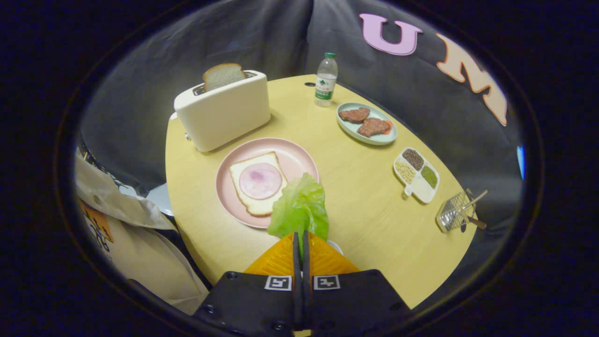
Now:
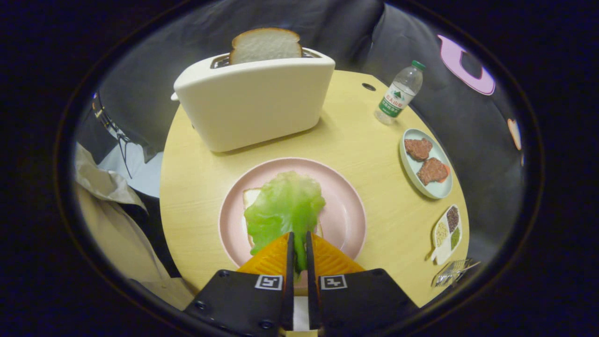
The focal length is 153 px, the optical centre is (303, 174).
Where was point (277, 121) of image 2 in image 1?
[241, 121]
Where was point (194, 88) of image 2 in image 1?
[188, 109]
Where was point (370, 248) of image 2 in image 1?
[336, 190]
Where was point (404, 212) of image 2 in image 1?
[357, 160]
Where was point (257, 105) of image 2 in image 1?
[226, 112]
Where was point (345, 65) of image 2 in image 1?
[289, 71]
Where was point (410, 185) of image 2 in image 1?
[354, 140]
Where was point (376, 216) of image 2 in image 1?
[331, 166]
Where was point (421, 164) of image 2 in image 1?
[361, 125]
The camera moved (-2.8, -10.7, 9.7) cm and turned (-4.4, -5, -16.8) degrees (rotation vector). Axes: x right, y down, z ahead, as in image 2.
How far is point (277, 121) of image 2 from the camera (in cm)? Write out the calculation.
In image 1: (241, 121)
Lens distortion: too large to triangulate
Estimated depth ≈ 21.7 cm
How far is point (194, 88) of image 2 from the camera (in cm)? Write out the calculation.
In image 1: (188, 109)
Lens distortion: too large to triangulate
Estimated depth ≈ 10.4 cm
